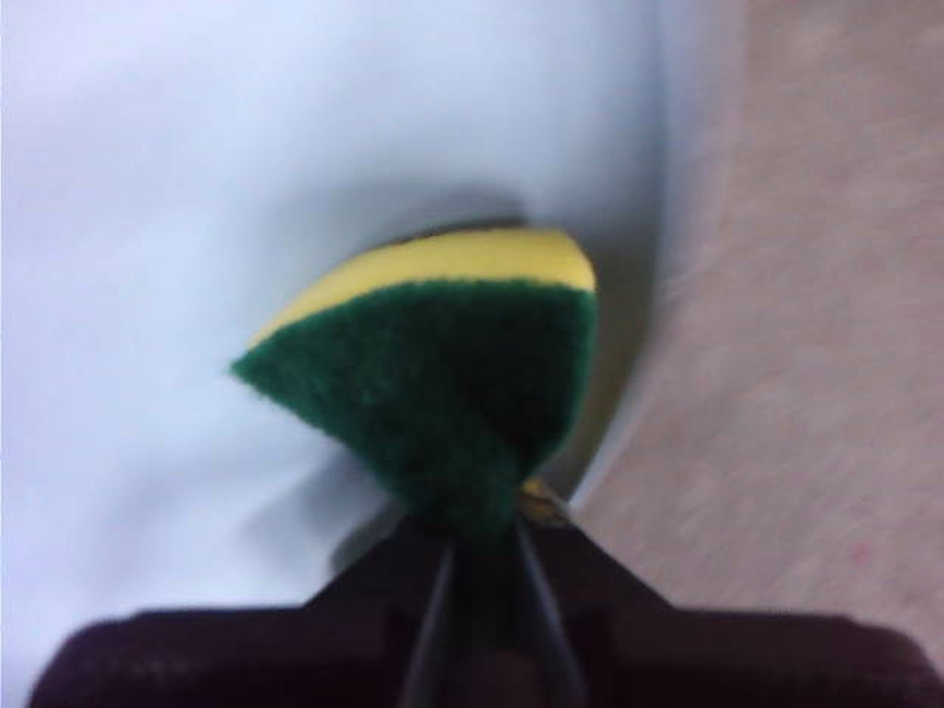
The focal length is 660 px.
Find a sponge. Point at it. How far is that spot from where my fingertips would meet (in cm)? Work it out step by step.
Where the fingertips would meet: at (483, 480), depth ≈ 13.4 cm
Sponge: at (437, 353), depth ≈ 11.9 cm
Ahead = object depth − fingertip depth = 11.9 − 13.4 = -1.5 cm
Right of the fingertips ≈ -0.8 cm
Down from the fingertips ≈ -2.6 cm
Distance = √(ahead² + right² + down²) = √((-1.5)² + (-0.8)² + (-2.6)²) = 3.1 cm
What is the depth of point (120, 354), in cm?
15.7
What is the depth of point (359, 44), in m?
0.151
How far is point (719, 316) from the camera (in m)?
0.296
